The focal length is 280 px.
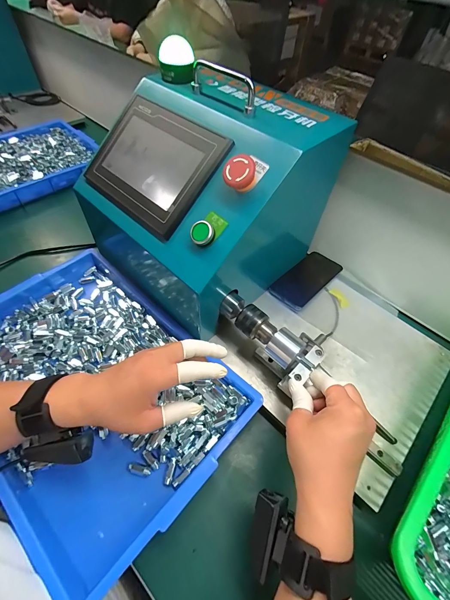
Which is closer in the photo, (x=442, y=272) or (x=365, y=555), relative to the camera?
(x=365, y=555)

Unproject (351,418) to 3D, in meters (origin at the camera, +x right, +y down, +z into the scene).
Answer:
(0.121, 0.114, 0.274)

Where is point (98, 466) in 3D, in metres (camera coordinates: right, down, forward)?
(-0.164, 0.216, 0.368)

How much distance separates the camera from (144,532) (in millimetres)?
303

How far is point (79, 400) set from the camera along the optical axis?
292 millimetres

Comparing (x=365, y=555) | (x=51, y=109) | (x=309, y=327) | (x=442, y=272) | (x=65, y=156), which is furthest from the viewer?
(x=51, y=109)

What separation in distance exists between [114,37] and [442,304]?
1963mm

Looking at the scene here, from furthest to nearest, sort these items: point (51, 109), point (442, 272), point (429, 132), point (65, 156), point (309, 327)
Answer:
point (429, 132)
point (51, 109)
point (65, 156)
point (442, 272)
point (309, 327)

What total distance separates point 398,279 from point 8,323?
2.511 feet

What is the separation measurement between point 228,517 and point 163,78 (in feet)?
1.99

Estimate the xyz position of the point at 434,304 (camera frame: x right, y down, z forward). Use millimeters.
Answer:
(442, 10, 601)

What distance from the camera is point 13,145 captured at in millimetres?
760

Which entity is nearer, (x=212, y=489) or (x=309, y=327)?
(x=212, y=489)

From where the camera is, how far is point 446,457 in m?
0.30

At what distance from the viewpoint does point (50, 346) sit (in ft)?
1.45

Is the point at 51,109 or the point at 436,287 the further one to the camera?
the point at 51,109

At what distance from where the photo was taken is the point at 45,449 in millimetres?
316

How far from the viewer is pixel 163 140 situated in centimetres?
40.3

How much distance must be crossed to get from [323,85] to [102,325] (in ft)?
8.53

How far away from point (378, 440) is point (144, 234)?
1.405 feet

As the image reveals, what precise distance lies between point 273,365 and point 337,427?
0.539 feet

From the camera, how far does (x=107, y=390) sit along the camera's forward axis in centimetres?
29.2

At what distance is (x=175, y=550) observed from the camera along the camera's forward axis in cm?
32.9
